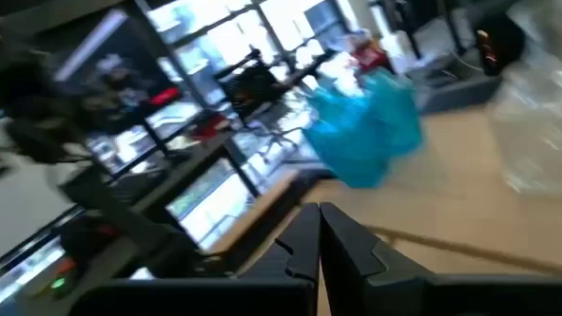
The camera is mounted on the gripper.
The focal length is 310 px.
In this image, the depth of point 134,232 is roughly 22.2 in.
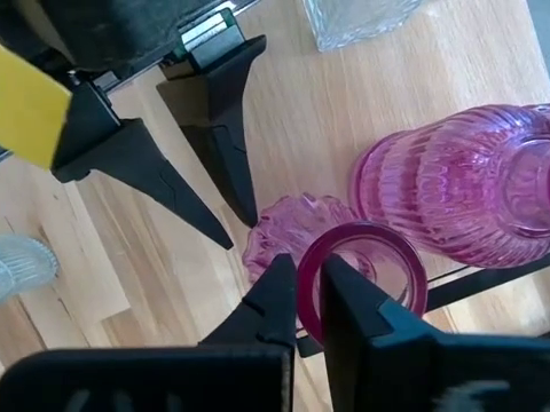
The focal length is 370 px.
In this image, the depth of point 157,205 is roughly 13.9 in.
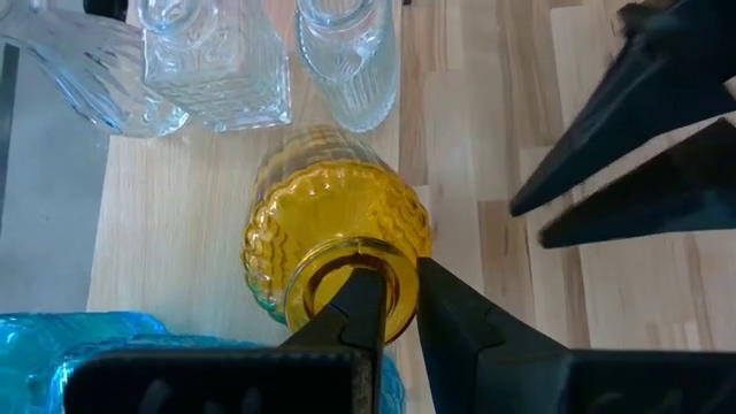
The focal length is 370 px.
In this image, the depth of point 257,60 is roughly 7.2 in.
